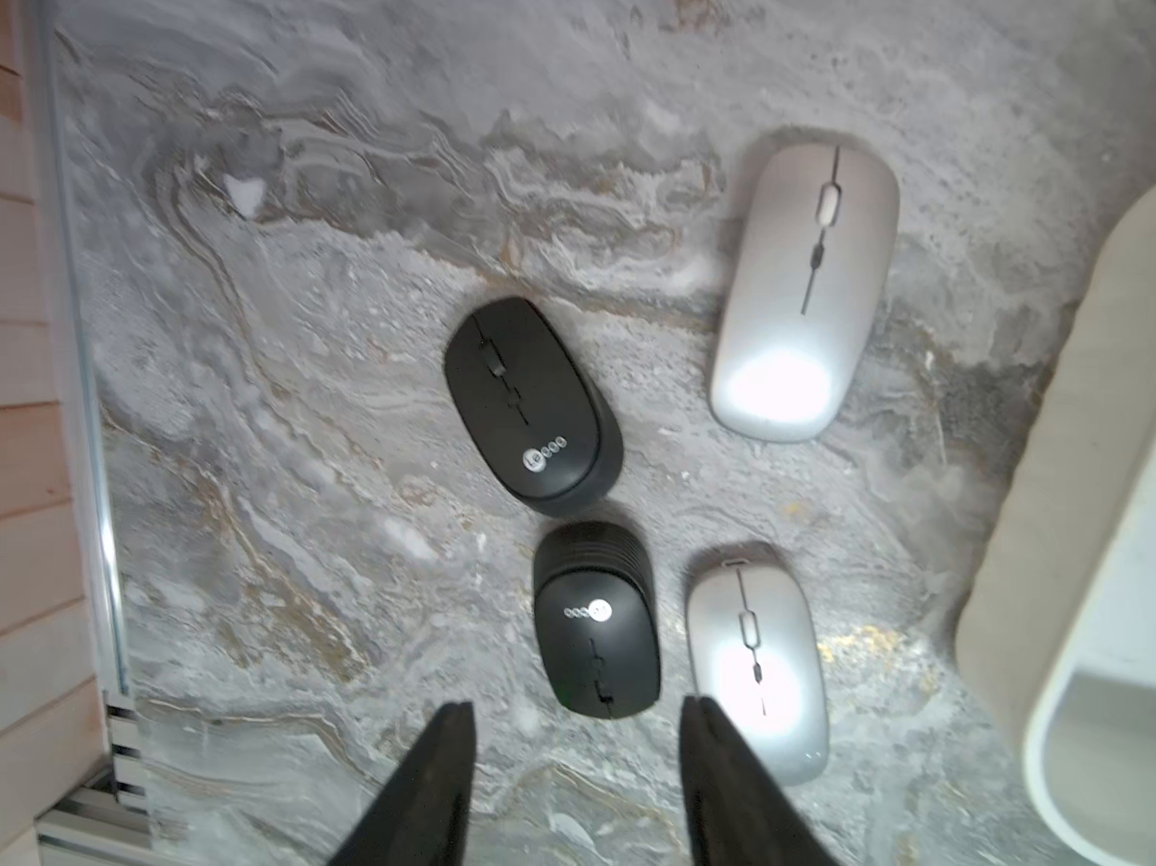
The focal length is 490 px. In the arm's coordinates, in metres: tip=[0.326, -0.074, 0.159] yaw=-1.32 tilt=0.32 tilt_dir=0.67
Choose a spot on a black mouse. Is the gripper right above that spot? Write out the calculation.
Black mouse: at (538, 419)
Spot straight below the gripper: (617, 493)
Gap right in the picture ~ -0.033 m
Gap up in the picture ~ 0.037 m
Picture right, in the arm's axes = (cos(yaw), sin(yaw)) = (cos(-1.32), sin(-1.32)) = (0.248, -0.969)
Picture up, in the arm's axes = (-sin(yaw), cos(yaw)) = (0.969, 0.248)
Move = gap right * picture right + gap up * picture up = -0.033 * (0.248, -0.969) + 0.037 * (0.969, 0.248) = (0.028, 0.041) m
Target = tip + move = (0.326, -0.074) + (0.028, 0.041) = (0.354, -0.033) m
Length of the move = sqrt(0.028**2 + 0.041**2) = 0.050 m
Lined up (within 0.02 m)? 0.050 >= 0.02, so no
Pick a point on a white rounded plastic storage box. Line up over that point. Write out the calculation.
White rounded plastic storage box: at (1125, 616)
Spot straight below the gripper: (617, 493)
Gap right in the picture ~ 0.220 m
Gap up in the picture ~ -0.041 m
Picture right, in the arm's axes = (cos(yaw), sin(yaw)) = (cos(-1.32), sin(-1.32)) = (0.248, -0.969)
Picture up, in the arm's axes = (-sin(yaw), cos(yaw)) = (0.969, 0.248)
Move = gap right * picture right + gap up * picture up = 0.220 * (0.248, -0.969) + (-0.041) * (0.969, 0.248) = (0.015, -0.223) m
Target = tip + move = (0.326, -0.074) + (0.015, -0.223) = (0.341, -0.297) m
Length of the move = sqrt(0.015**2 + (-0.223)**2) = 0.224 m
Lined up before moving (within 0.02 m)? 0.224 >= 0.02, so no
